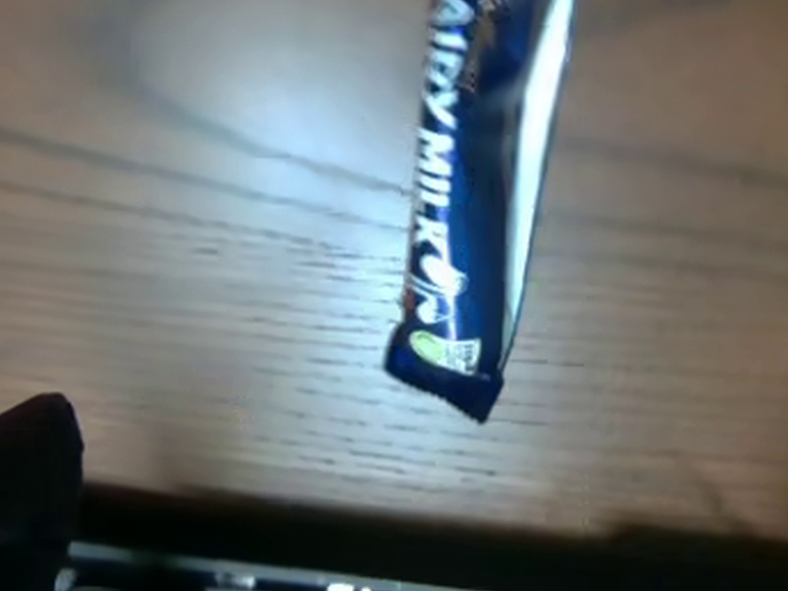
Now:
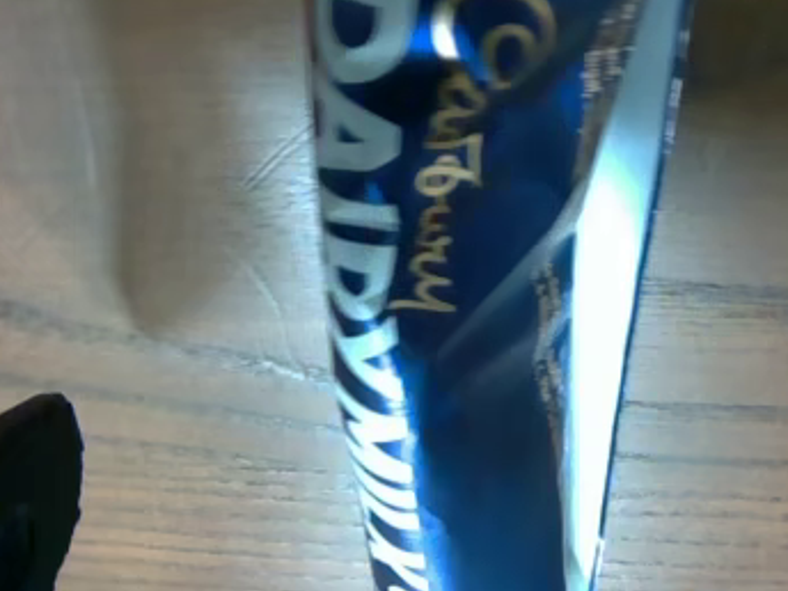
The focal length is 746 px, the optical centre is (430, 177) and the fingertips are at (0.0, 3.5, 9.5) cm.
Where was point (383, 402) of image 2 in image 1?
[445, 129]
